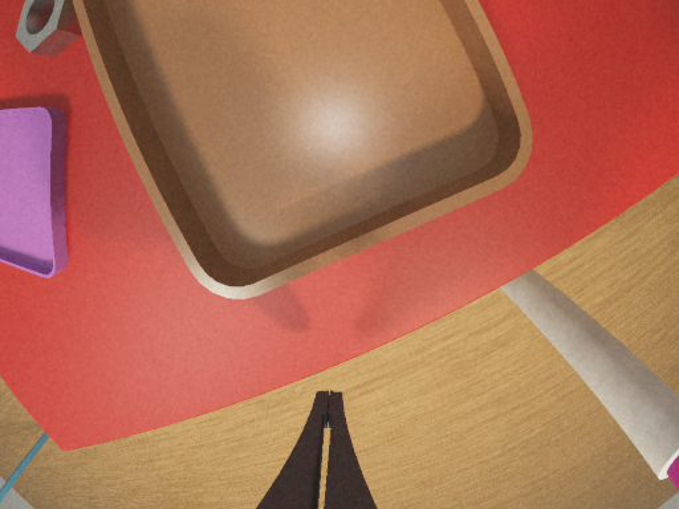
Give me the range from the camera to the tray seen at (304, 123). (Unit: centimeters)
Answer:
Looks like 13.2cm.
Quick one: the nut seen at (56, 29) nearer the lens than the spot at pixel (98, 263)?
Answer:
yes
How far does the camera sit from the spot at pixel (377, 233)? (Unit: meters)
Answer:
The camera is 0.125m from the spot at pixel (377, 233).
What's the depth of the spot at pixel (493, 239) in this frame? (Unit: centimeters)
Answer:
About 15.0cm.
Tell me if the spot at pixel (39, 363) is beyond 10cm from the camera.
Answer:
yes
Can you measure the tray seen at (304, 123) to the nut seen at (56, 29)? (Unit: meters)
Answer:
About 0.138m, straight-line.
